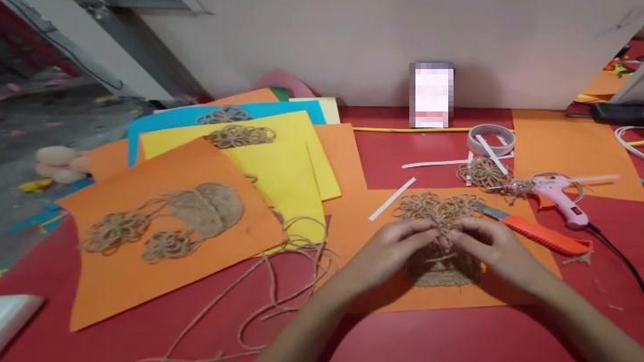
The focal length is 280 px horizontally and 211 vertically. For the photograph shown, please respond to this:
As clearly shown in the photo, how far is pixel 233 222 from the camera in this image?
0.446 metres

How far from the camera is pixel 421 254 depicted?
34.3cm

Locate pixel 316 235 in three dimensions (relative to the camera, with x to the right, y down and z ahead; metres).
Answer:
(-0.002, 0.095, 0.410)

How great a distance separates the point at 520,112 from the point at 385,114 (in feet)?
1.005

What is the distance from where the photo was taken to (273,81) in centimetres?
58.6

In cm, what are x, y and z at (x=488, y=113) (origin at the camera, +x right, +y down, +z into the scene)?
(35.5, -19.7, 52.5)

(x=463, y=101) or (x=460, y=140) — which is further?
(x=463, y=101)

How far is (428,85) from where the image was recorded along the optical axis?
1.645 ft

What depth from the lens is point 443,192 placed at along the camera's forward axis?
0.403 meters

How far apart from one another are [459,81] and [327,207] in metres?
0.412

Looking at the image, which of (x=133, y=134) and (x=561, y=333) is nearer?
(x=561, y=333)

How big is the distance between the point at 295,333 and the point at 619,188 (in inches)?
20.01

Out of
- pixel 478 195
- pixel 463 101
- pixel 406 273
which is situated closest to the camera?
pixel 406 273

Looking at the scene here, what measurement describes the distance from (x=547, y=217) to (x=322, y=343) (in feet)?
1.100

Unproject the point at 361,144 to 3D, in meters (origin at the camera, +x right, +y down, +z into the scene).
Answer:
(0.070, -0.090, 0.523)

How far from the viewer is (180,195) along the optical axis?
47.6 cm

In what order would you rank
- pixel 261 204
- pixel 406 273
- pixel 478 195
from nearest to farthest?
pixel 406 273 → pixel 478 195 → pixel 261 204

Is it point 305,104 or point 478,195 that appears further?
point 305,104

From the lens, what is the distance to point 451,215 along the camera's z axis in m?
0.365

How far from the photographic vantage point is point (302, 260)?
0.389 metres

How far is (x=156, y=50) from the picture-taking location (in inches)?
22.77

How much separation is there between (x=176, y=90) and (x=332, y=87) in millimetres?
289

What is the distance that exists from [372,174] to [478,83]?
336 millimetres
